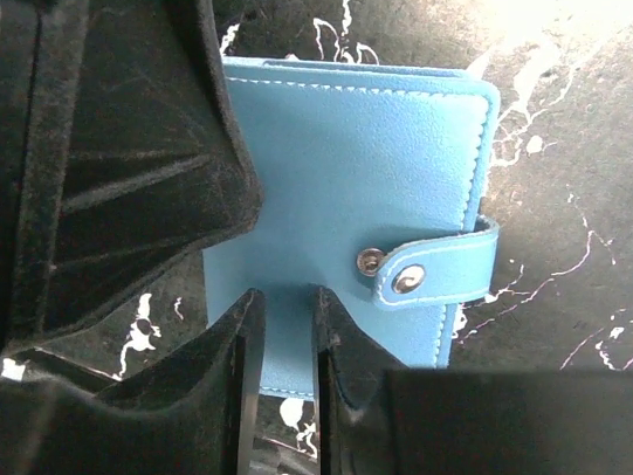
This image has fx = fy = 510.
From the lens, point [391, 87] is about five inches away.
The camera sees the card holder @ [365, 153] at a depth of five inches.
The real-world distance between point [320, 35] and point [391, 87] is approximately one inch.
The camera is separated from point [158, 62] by three inches.
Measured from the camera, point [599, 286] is six inches away.
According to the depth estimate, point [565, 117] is six inches from the camera.
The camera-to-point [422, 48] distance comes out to five inches.
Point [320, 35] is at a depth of five inches.
